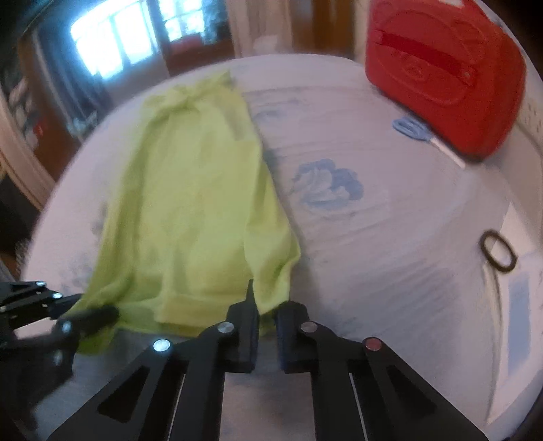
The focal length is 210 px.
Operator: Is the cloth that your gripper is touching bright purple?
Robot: No, it's yellowish green.
Operator: i need the depth for the point at (226, 155)
Measure in cm. Say it as you would aloud.
Robot: twenty centimetres
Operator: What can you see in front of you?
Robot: A black gripper is at a piece of green fabric lying on a pale, faintly patterned sheet-like surface, with a red object near the far edge.
Operator: camera to the point at (309, 216) distance pls
Measure in cm. Say it as you would aloud.
Robot: eighteen centimetres
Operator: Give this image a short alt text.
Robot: Robot gripper handling fabric on a pale surface
Operator: Does the camera see the point seen at (190, 203) at a greater distance than the point at (172, 253)? Return a boolean.
Robot: true
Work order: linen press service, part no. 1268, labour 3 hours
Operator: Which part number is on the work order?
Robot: 1268
Operator: what is distance of the point at (180, 271) to the camera
Measure in cm. Say it as you would aloud.
Robot: fourteen centimetres
